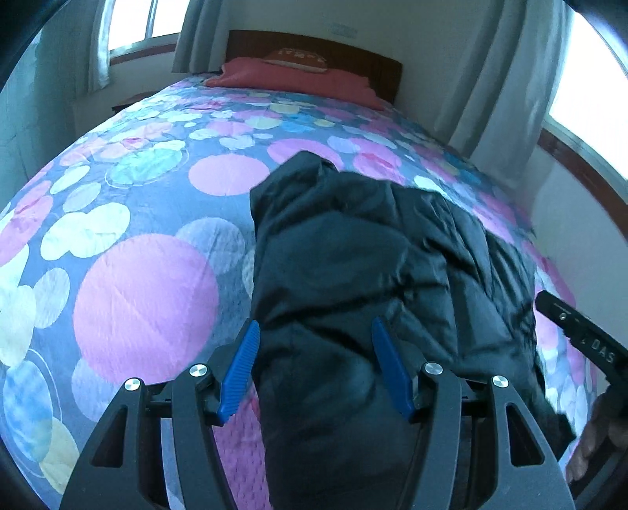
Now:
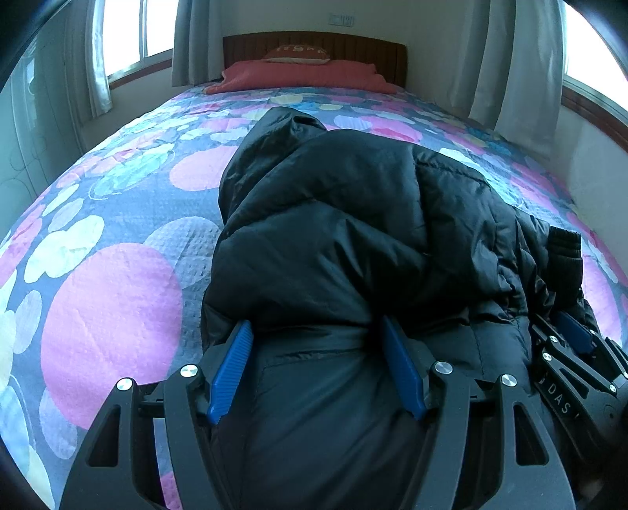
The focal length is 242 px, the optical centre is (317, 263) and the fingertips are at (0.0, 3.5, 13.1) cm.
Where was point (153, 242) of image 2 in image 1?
[184, 236]
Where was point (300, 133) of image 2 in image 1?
[323, 173]
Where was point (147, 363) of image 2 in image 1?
[193, 330]
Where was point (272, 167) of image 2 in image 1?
[304, 193]
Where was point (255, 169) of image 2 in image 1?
[291, 191]
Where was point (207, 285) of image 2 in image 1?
[235, 273]
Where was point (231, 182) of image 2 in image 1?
[270, 197]
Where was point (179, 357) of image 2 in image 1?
[219, 324]
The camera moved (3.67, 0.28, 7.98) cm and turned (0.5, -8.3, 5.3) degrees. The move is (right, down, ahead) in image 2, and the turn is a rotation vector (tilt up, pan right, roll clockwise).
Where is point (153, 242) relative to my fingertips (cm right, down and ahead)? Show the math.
Match in image 1: (184, 236)
Lens distortion: too large to triangulate
Depth by eye: about 18.9 cm
Right of the camera: about -15.5 cm
Down from the camera: about -2.0 cm
From the fingertips = (right, down, depth) - fingertips = (-15.5, -2.0, 18.9) - (0.0, 3.5, 13.1) = (-15.5, -5.5, 5.8) cm
Between the fingers? no
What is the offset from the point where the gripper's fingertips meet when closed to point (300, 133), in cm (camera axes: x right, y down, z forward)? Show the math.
Match in image 1: (323, 173)
Lens distortion: large, but it has little effect on this depth
Corrected for the turn = (323, 173) rotated by (-0.5, 8.3, -5.3) degrees = (350, 173)
Shift in x = 350 - 300 = 50 px
Pixels from centre = 350 - 317 = 33 px
Depth = (focal length * move right - pixels from centre * move ahead) / shift = (242 * 3.67 - 33 * 7.98) / 50 = (888.14 - 263.34) / 50 = 624.8 / 50 = 12.5 cm
Right of the camera: about -1.0 cm
Down from the camera: about -7.6 cm
From the fingertips = (right, down, depth) - fingertips = (-1.0, -7.6, 12.5) - (0.0, 3.5, 13.1) = (-1.0, -11.1, -0.6) cm
Between the fingers? no
